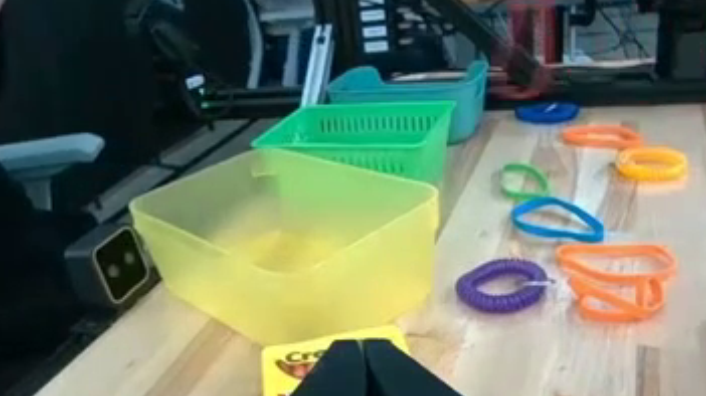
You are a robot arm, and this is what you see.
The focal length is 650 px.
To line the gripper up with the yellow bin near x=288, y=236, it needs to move 0.028 m left.
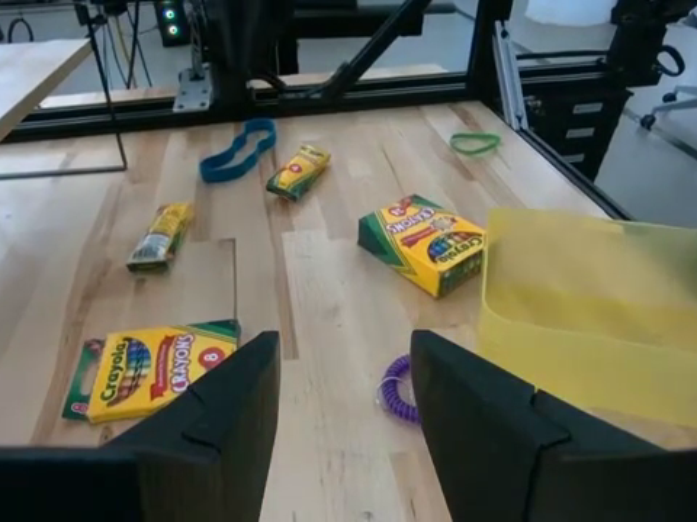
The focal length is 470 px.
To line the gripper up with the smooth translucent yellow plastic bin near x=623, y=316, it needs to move 0.231 m right.
